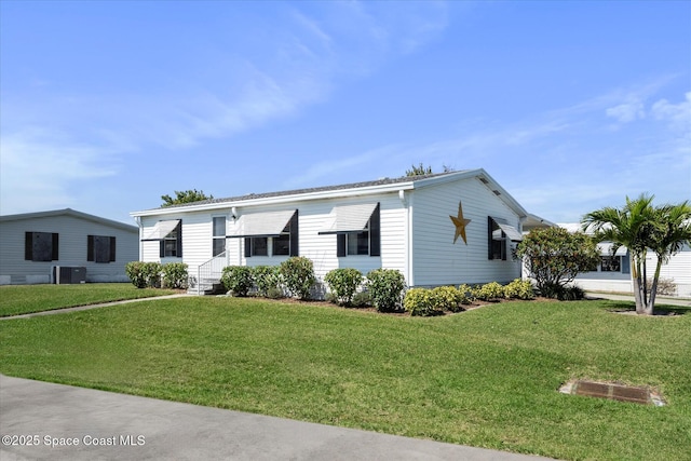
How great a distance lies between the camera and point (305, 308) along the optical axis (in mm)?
14719

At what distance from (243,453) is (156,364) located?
505 centimetres

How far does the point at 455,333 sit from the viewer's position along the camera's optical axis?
1179 centimetres

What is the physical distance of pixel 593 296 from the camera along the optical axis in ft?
71.1

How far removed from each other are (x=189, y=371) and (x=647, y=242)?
12.6 m

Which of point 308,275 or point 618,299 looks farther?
point 618,299

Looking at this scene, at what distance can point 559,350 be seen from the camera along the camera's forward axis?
1034 cm

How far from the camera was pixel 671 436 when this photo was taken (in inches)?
218

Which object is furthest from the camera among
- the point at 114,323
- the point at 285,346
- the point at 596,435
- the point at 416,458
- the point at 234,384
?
the point at 114,323

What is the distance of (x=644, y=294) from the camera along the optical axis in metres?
14.6

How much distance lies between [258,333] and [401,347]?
322 cm

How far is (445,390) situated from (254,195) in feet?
49.9

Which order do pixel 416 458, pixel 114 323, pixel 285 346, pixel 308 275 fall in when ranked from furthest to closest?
pixel 308 275 → pixel 114 323 → pixel 285 346 → pixel 416 458

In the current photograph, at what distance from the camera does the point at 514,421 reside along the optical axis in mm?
5906

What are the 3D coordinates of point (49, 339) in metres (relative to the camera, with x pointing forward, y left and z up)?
(11.89, 6.57, -2.42)

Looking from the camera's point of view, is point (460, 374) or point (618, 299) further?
point (618, 299)

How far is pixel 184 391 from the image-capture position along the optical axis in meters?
7.21

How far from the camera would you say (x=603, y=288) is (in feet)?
95.1

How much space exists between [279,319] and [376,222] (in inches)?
183

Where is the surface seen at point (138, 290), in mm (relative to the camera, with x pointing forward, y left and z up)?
(19969, 7693, -2250)

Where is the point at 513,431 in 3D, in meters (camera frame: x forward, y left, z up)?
(5.53, -1.73, -2.07)

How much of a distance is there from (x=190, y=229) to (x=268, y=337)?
38.8ft

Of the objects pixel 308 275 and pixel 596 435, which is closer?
pixel 596 435
